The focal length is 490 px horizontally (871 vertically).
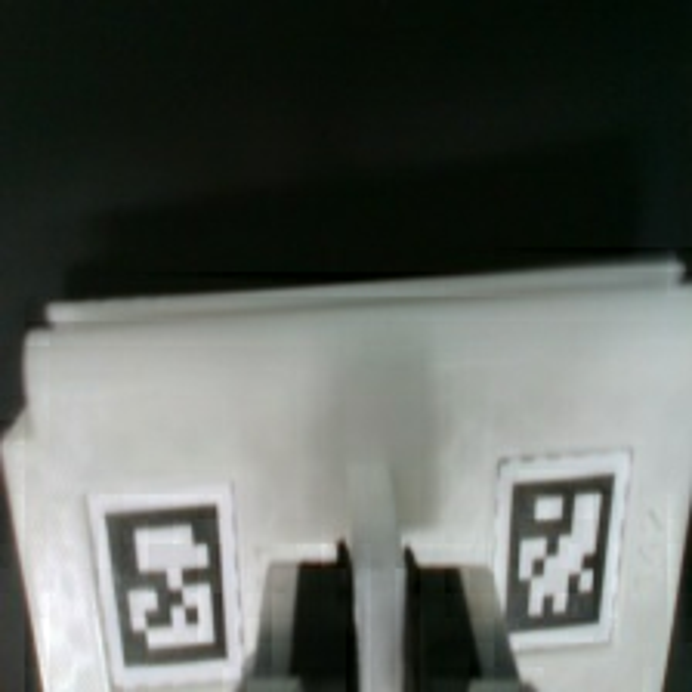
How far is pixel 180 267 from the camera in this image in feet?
0.381

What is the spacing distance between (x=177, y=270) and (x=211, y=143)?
1.9 centimetres

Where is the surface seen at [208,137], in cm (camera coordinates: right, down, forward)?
(-3.2, -2.6, 11.1)

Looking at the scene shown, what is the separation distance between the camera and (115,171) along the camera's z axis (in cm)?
11.0

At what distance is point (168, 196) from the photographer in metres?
0.112

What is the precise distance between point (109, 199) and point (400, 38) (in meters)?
0.069

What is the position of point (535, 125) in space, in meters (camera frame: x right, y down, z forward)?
(0.045, -0.029, 0.118)

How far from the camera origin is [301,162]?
11.4 cm

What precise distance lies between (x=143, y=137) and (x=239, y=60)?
0.077ft

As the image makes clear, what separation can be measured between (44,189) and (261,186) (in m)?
0.048

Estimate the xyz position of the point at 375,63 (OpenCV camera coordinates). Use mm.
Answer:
(6, -35, 111)

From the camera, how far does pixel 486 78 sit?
0.114 m

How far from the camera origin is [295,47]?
0.109m

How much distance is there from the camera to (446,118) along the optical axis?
11.5cm

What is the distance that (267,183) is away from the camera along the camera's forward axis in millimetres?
114

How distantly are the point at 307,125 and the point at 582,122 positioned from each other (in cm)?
6.7

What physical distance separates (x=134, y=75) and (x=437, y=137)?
68mm

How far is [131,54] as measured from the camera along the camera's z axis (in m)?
0.106
